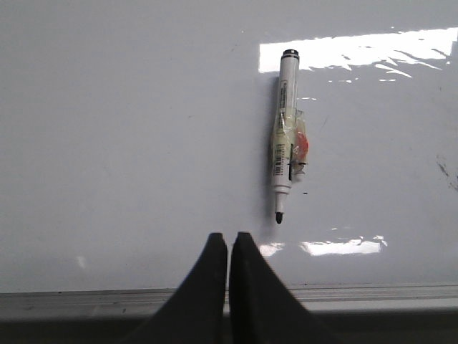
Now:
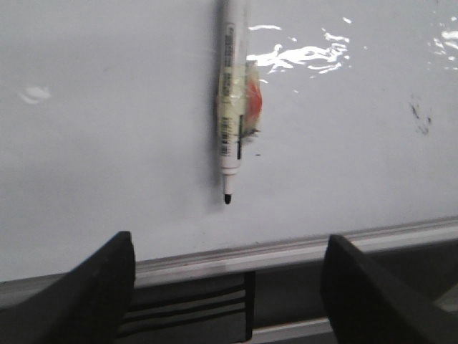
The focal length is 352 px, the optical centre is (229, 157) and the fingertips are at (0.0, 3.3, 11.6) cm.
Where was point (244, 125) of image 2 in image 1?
[294, 155]
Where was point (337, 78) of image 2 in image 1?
[370, 137]
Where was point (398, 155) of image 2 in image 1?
[436, 208]
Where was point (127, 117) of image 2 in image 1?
[199, 150]
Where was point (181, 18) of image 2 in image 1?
[248, 85]
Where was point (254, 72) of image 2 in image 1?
[302, 121]
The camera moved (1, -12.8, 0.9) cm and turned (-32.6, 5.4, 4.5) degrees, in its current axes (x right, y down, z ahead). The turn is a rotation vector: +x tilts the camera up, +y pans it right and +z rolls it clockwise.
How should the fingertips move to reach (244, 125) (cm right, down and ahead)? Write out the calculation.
Match in image 1: (294, 155)
Lens distortion: small
With the camera's turn undone = (294, 155) rotated by (32.6, -5.4, -4.5) degrees = (259, -74)
Parallax in y = -74 − 125 = -199 px
Pixels from centre = -74 − 157 = -231 px
Depth = (focal length × move down − pixels from centre × move ahead) ÷ parallax = (352 × (-12.8) − (-231) × 0.9) ÷ (-199) = (-4505.6 − (-207.9)) ÷ (-199) = -4297.7 ÷ (-199) = 21.6 cm
Right of the camera = (x − centre x) × depth ÷ focal length = (244 − 229) × 21.6 ÷ 352 = 0.9 cm
Down from the camera = (y − centre y) × depth ÷ focal length = (125 − 157) × 21.6 ÷ 352 = -2.0 cm
Offset = (right, down, depth) − fingertips = (0.9, -2.0, 21.6) − (0.0, 3.3, 11.6) = (0.9, -5.3, 10.0) cm
If I closed now, would that point be between the fingertips? no
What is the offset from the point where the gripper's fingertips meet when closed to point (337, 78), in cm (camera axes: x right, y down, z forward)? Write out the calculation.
Match in image 1: (370, 137)
Lens distortion: small
With the camera's turn undone = (370, 137) rotated by (32.6, -5.4, -4.5) degrees = (349, -105)
Parallax in y = -105 − 78 = -183 px
Pixels from centre = -105 − 157 = -262 px
Depth = (focal length × move down − pixels from centre × move ahead) ÷ parallax = (352 × (-12.8) − (-262) × 0.9) ÷ (-183) = (-4505.6 − (-235.8)) ÷ (-183) = -4269.8 ÷ (-183) = 23.3 cm
Right of the camera = (x − centre x) × depth ÷ focal length = (337 − 229) × 23.3 ÷ 352 = 7.1 cm
Down from the camera = (y − centre y) × depth ÷ focal length = (78 − 157) × 23.3 ÷ 352 = -5.2 cm
Offset = (right, down, depth) − fingertips = (7.1, -5.2, 23.3) − (0.0, 3.3, 11.6) = (7.1, -8.5, 11.7) cm
If I closed now, would that point be between the fingertips? no
